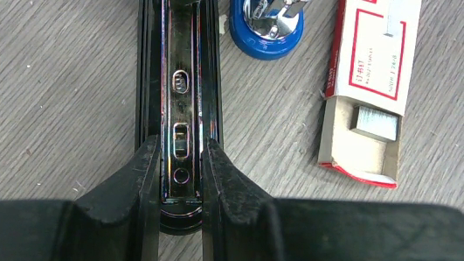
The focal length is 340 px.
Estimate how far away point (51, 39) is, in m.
0.168
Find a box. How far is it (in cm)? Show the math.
Location: (373, 46)
Endpoints: (329, 74), (409, 85)
Apparent span = √((409 - 329)² + (85 - 74)²) = 81 px
Actual span ≈ 3.9 cm
Depth = focal length × actual span / apparent span = 340 × 3.9 / 81 = 16.4 cm
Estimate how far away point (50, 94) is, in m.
0.164
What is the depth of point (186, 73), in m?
0.141
